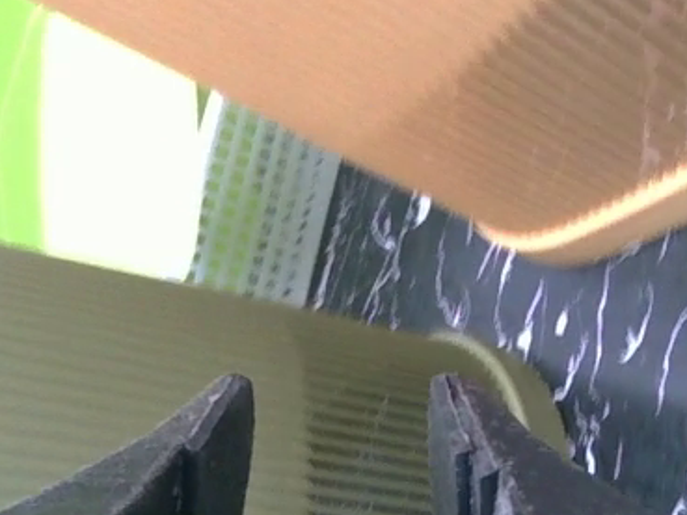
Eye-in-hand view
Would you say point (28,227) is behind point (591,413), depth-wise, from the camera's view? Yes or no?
Yes.
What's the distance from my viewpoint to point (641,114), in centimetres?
23.6
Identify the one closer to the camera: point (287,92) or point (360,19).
point (360,19)
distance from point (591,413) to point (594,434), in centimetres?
0.8
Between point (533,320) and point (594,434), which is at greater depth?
point (533,320)
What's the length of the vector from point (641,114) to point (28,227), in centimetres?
55.1
